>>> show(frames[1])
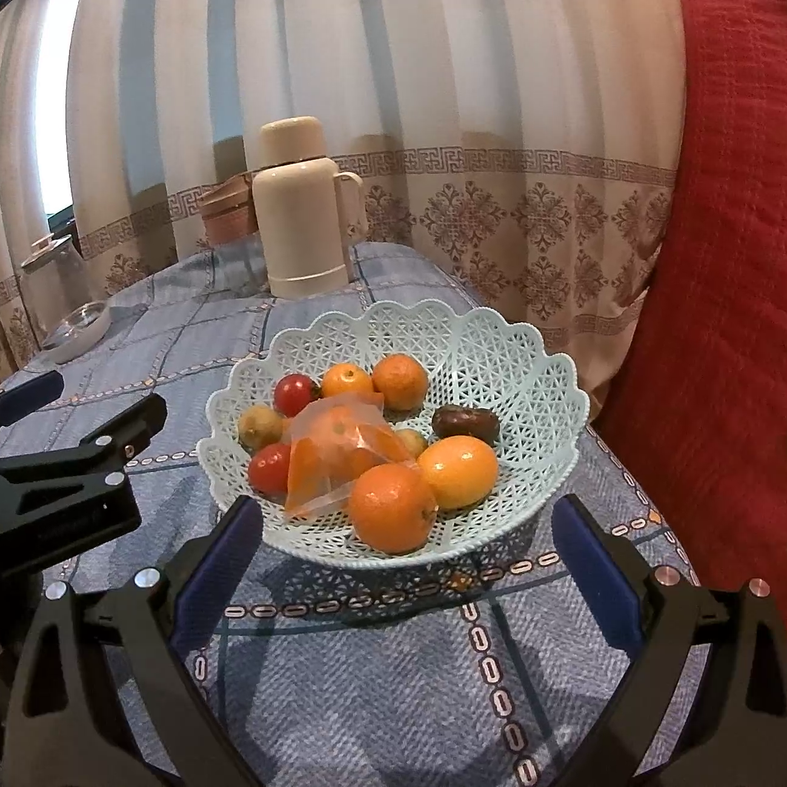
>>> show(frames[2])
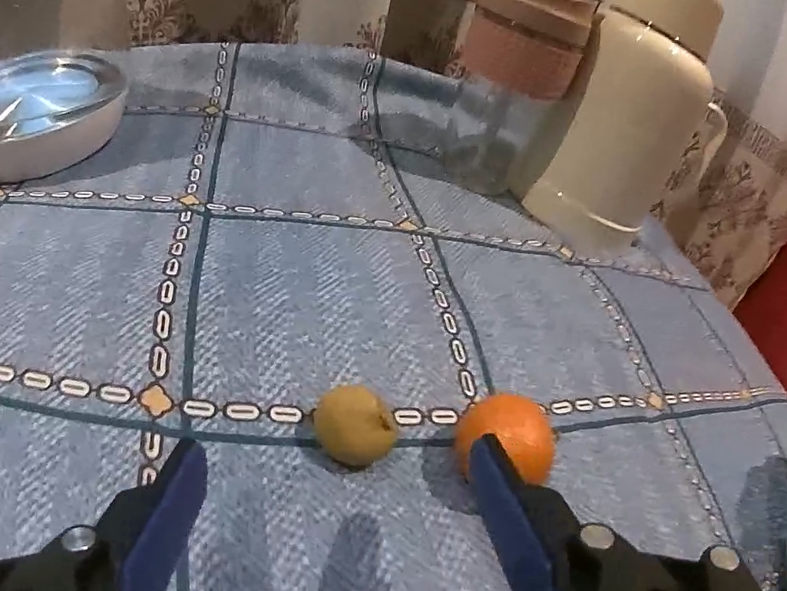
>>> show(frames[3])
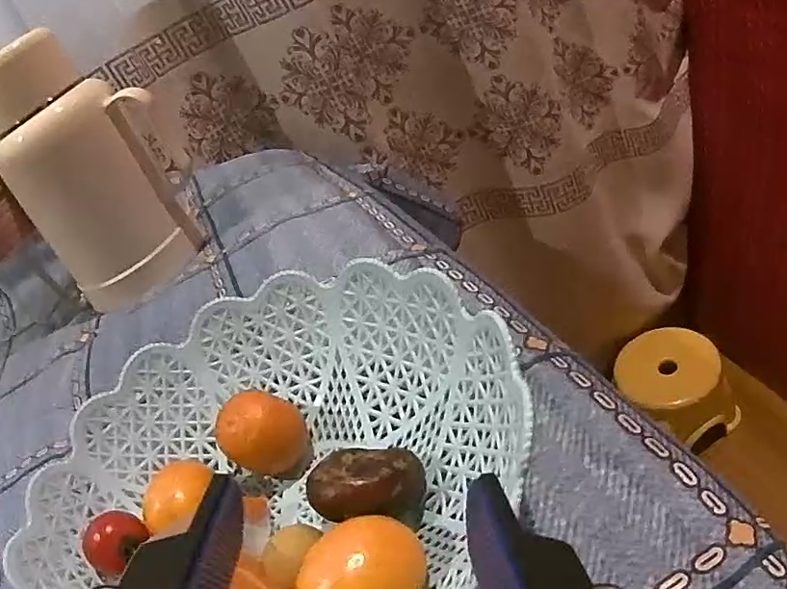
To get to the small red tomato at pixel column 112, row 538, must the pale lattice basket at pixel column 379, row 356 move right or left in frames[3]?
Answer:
Left.
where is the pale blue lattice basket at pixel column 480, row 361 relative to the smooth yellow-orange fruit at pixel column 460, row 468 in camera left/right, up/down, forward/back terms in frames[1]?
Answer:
Right: 0.028 m, up: 0.060 m, forward: 0.089 m.
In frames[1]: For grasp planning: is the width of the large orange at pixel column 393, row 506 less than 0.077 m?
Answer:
Yes.
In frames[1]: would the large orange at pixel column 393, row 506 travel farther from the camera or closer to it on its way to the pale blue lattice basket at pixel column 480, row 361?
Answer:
Farther.
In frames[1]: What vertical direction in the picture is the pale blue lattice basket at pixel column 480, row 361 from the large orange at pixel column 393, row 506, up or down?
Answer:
Up.
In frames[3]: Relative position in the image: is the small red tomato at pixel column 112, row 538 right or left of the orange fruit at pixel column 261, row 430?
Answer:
Left.
